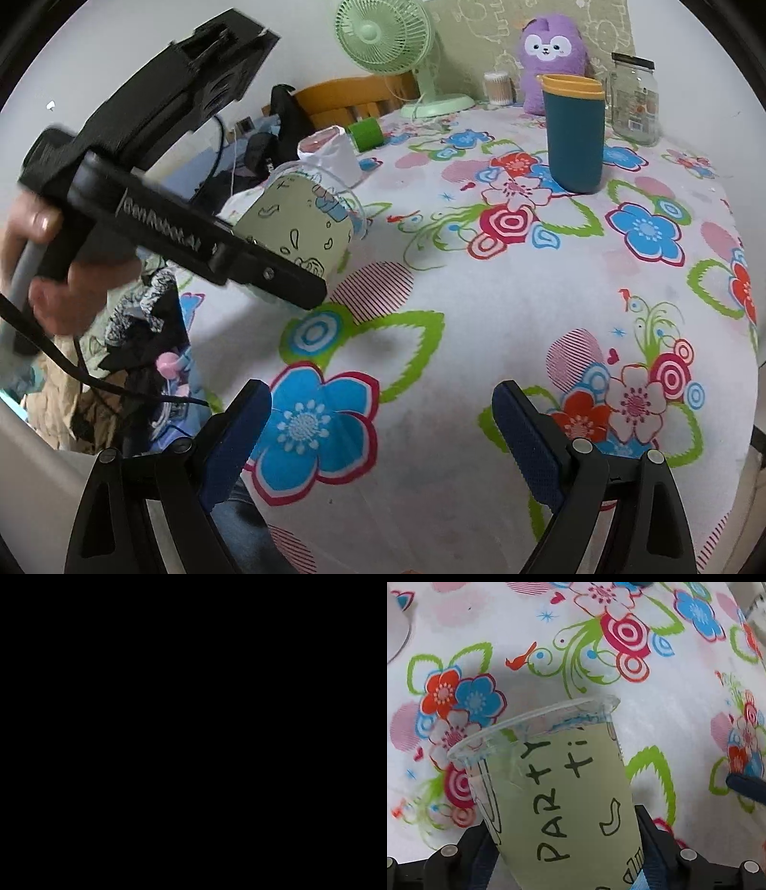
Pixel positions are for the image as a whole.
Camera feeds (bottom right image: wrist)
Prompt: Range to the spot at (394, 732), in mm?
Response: approximately 142 mm

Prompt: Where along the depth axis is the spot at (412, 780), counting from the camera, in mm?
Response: approximately 137 mm

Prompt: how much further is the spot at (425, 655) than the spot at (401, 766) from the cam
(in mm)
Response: approximately 24 mm

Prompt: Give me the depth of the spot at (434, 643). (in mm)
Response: approximately 165 mm

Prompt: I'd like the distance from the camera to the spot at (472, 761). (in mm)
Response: approximately 76 mm

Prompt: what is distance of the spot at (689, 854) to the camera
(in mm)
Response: approximately 72 mm

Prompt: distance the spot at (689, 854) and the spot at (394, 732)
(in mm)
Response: approximately 203 mm

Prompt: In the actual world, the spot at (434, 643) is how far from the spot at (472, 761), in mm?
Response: approximately 155 mm

